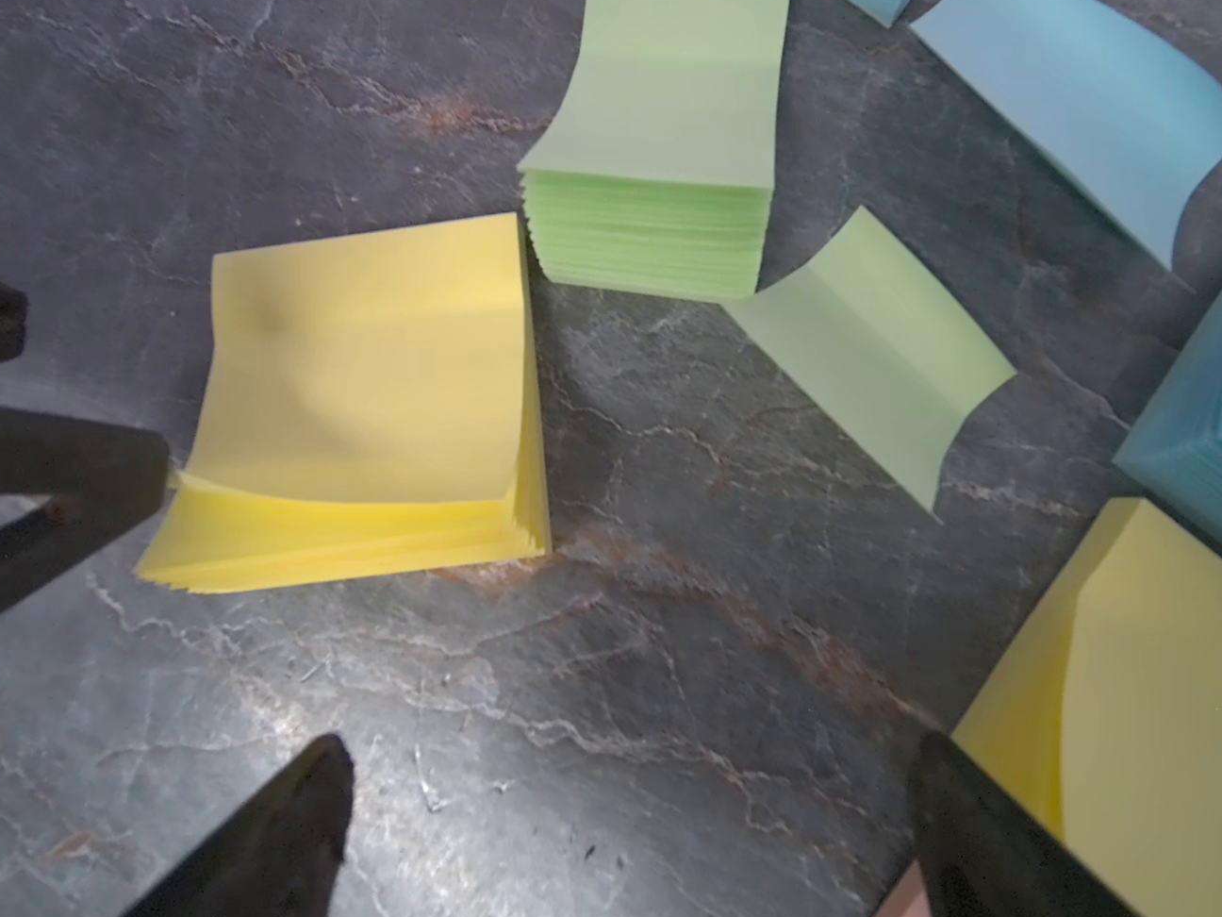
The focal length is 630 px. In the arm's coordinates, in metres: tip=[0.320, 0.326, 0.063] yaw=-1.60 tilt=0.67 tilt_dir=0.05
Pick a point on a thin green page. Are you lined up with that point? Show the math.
Thin green page: pixel (860, 323)
Spot straight below the gripper: (639, 703)
Offset right in the picture ≈ 0.053 m
Offset up in the picture ≈ 0.083 m
Picture right, in the arm's axes = (cos(yaw), sin(yaw)) = (cos(-1.60), sin(-1.60)) = (-0.029, -1.000)
Picture up, in the arm's axes = (-sin(yaw), cos(yaw)) = (1.000, -0.029)
Move = offset right * picture right + offset up * picture up = 0.053 * (-0.029, -1.000) + 0.083 * (1.000, -0.029) = (0.081, -0.055) m
Target = tip + move = (0.320, 0.326) + (0.081, -0.055) = (0.401, 0.271) m
Distance to move = sqrt(0.081^2 + (-0.055)^2) = 0.098 m
Lined up (within 0.02 m)? 0.098 >= 0.02, so no
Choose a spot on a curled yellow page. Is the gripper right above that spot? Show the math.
Curled yellow page: pixel (364, 464)
Spot straight below the gripper: (639, 703)
Offset right in the picture ≈ -0.060 m
Offset up in the picture ≈ 0.049 m
Picture right, in the arm's axes = (cos(yaw), sin(yaw)) = (cos(-1.60), sin(-1.60)) = (-0.029, -1.000)
Picture up, in the arm's axes = (-sin(yaw), cos(yaw)) = (1.000, -0.029)
Move = offset right * picture right + offset up * picture up = -0.060 * (-0.029, -1.000) + 0.049 * (1.000, -0.029) = (0.051, 0.059) m
Target = tip + move = (0.320, 0.326) + (0.051, 0.059) = (0.371, 0.385) m
Distance to move = sqrt(0.051^2 + 0.059^2) = 0.078 m
Lined up (within 0.02 m)? 0.078 >= 0.02, so no
